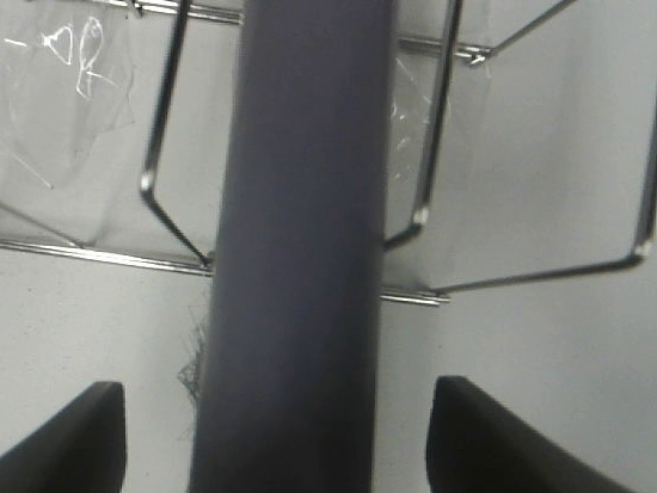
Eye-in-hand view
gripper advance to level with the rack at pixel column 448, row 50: 4.0 inches
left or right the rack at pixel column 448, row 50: right
